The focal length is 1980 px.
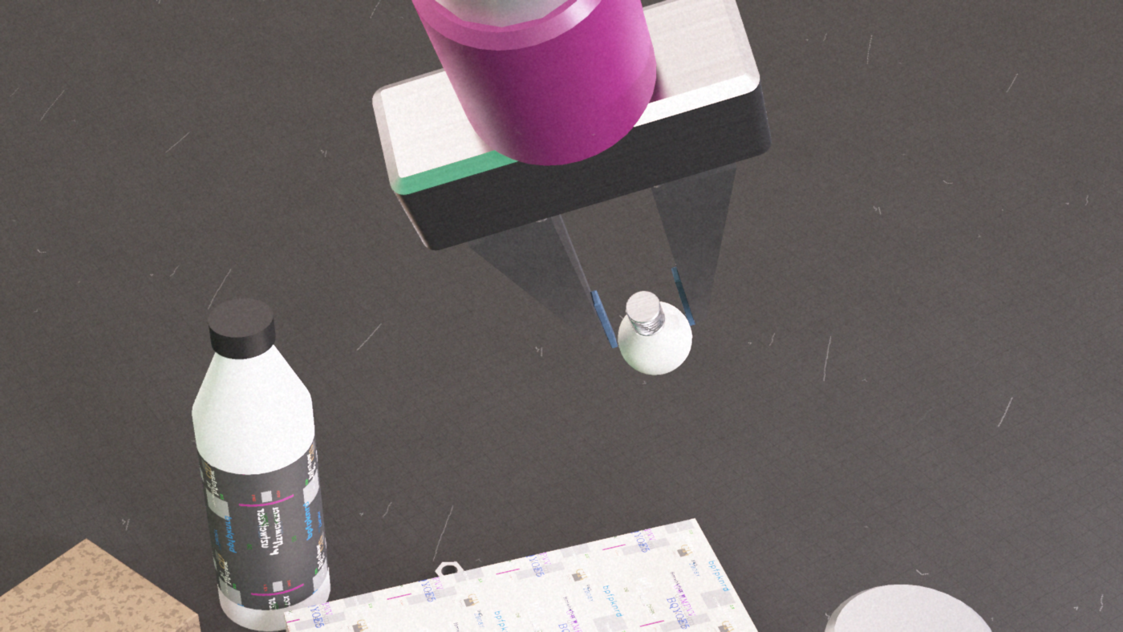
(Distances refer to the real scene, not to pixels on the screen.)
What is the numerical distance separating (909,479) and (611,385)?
18.2cm

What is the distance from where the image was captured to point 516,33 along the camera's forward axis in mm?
454

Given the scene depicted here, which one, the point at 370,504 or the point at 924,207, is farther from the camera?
the point at 924,207

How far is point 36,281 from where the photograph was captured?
1.239 metres

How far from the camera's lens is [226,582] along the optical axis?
38.93 inches

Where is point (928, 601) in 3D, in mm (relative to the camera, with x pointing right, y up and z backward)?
(160, -124, -861)

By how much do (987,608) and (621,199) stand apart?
41.7 cm

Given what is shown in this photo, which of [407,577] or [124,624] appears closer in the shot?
[124,624]

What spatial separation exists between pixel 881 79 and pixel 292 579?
2.153 feet

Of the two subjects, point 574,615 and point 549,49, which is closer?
point 549,49

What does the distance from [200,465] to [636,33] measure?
52.5 centimetres

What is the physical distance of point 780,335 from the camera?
1.193 metres

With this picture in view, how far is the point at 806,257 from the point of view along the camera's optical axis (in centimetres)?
125.9

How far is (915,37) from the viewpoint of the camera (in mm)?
1486

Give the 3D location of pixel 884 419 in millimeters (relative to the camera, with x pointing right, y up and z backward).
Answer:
(185, -59, -1131)

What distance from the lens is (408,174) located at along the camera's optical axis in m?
0.518

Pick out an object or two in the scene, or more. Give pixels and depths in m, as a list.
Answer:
- bulb (653, 334): 0.660 m

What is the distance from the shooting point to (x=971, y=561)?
1038 mm
